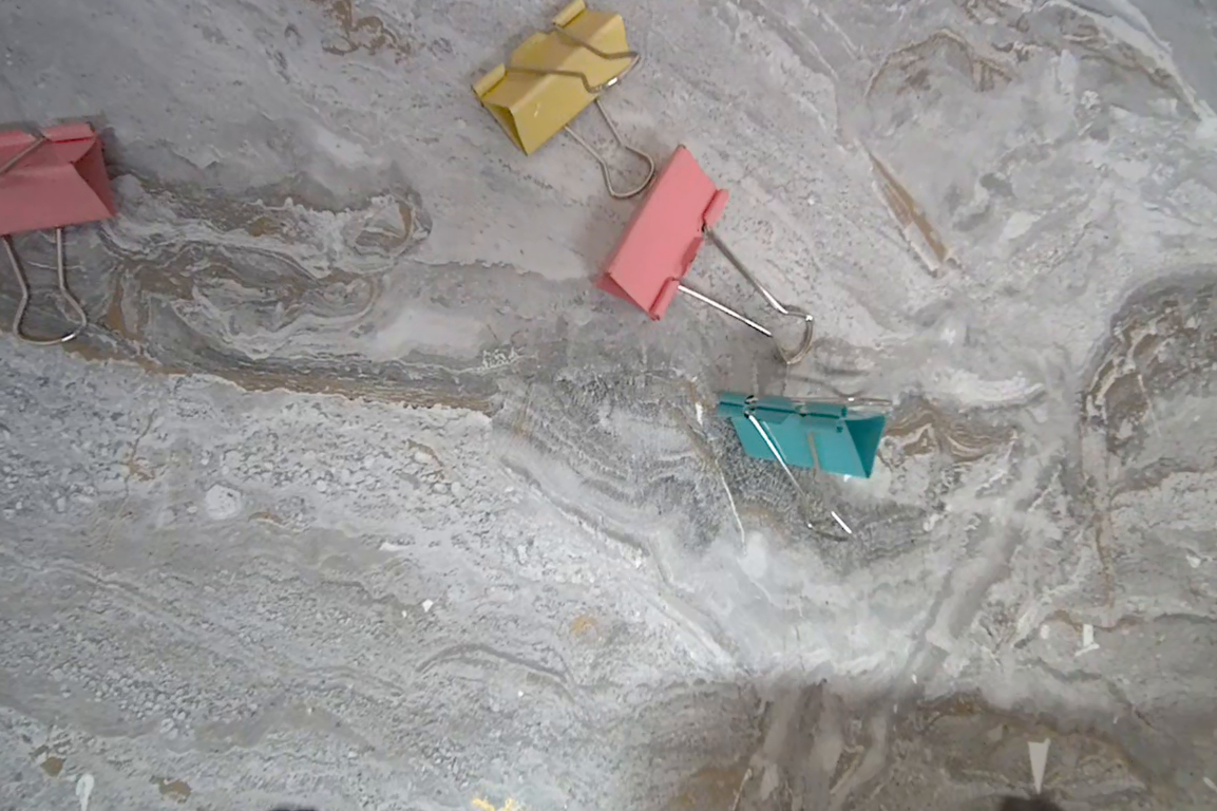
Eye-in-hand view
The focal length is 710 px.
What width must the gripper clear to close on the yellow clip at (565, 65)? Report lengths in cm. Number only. 3.0
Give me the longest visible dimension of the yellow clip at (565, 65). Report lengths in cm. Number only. 5.2
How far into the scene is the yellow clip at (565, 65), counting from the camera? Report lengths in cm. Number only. 23.0
